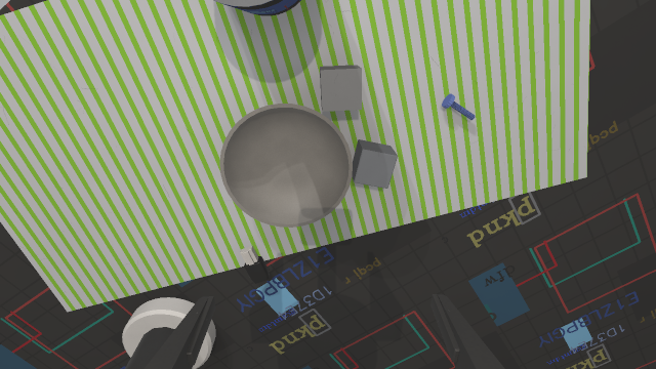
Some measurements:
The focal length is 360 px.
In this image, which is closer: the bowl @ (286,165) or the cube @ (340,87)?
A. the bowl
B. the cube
B.
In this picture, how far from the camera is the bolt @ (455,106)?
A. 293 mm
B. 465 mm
A.
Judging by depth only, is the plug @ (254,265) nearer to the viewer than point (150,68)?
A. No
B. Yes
A.
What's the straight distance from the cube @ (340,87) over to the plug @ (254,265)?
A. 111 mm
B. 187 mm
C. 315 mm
B.
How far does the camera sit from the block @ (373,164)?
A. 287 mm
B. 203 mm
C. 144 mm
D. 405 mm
A.
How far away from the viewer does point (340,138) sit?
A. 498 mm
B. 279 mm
B.
